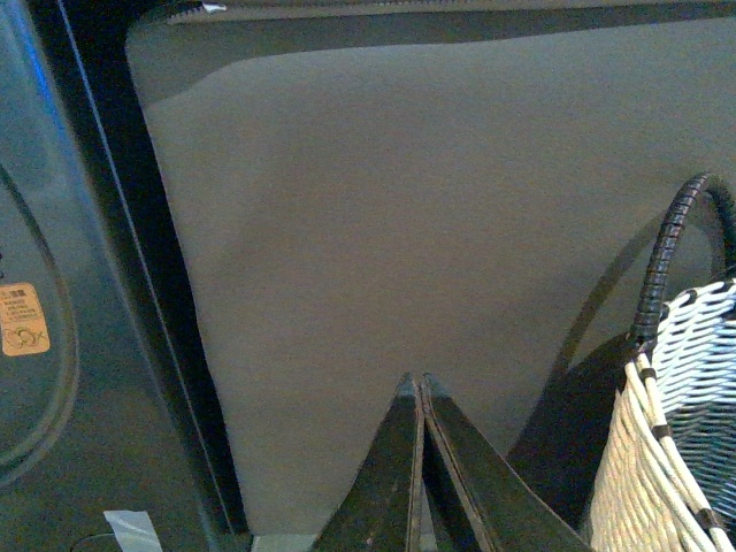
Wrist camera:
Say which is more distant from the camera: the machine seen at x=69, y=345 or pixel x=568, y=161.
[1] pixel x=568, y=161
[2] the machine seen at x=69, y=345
[2]
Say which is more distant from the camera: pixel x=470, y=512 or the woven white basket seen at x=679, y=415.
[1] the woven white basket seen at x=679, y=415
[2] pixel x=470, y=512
[1]
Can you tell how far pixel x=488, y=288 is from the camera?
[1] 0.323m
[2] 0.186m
[1]
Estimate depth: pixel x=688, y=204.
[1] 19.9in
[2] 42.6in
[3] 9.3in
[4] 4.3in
[3]
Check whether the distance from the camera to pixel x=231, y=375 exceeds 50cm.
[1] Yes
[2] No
[2]
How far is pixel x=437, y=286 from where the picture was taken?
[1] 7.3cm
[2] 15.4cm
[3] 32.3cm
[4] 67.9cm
[3]
